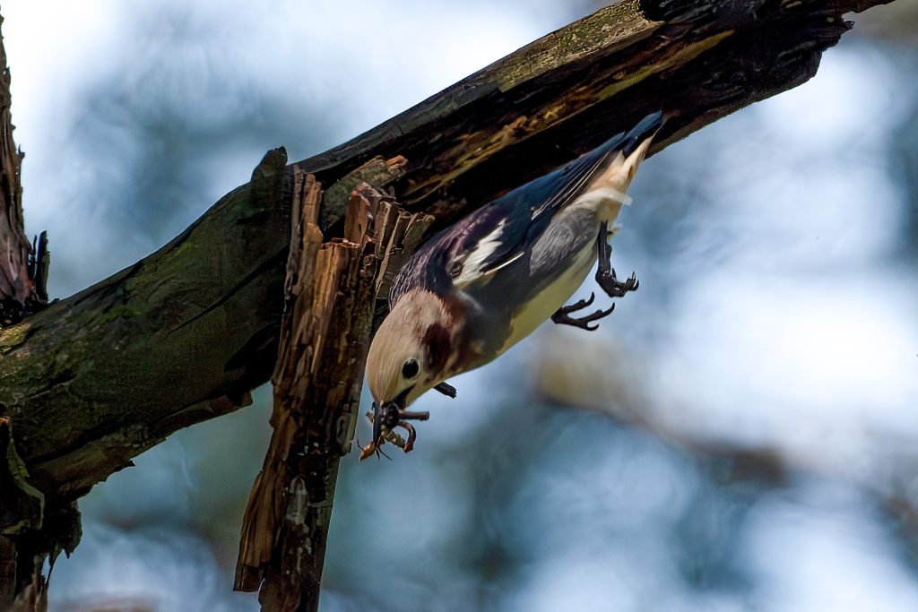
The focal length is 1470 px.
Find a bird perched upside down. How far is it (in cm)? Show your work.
Pixel: (501, 277)
Opposite edges: (360, 453), (661, 123)
Size in pixels = √((661 - 360)² + (453 - 123)²) = 447 px
Real size ≈ 16.8 cm
Distance = focal length × real size / size in pixels = 1470 × 16.8 / 447 = 55.2 cm
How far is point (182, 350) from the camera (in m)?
0.62
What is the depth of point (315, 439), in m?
0.55
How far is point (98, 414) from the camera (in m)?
0.64
